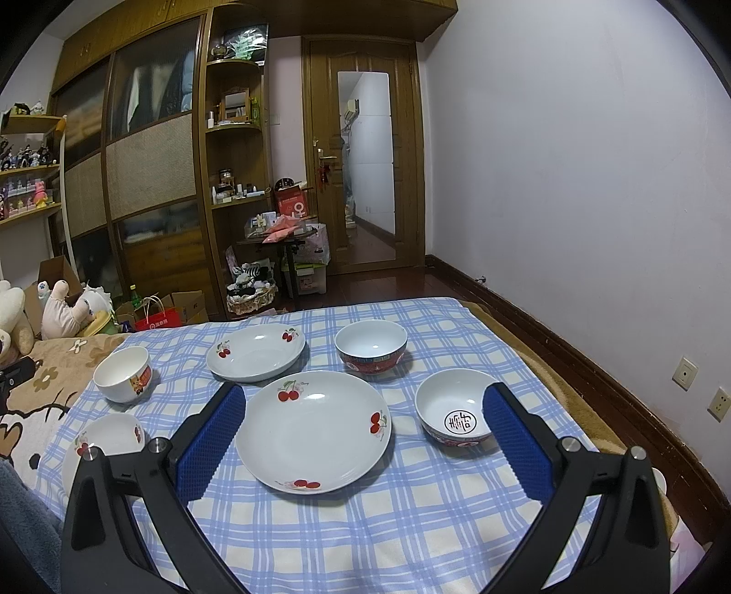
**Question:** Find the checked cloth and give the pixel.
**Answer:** 411,525

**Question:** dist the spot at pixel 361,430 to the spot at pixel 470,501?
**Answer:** 16 cm.

